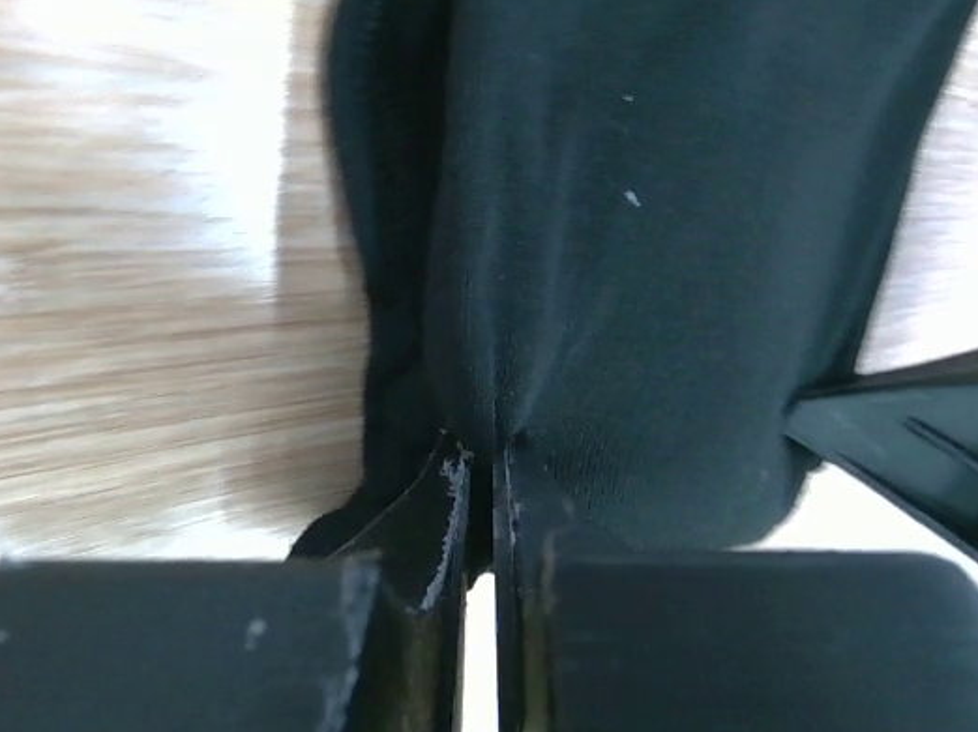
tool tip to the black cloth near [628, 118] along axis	6.4 centimetres.
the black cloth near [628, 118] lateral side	Right.
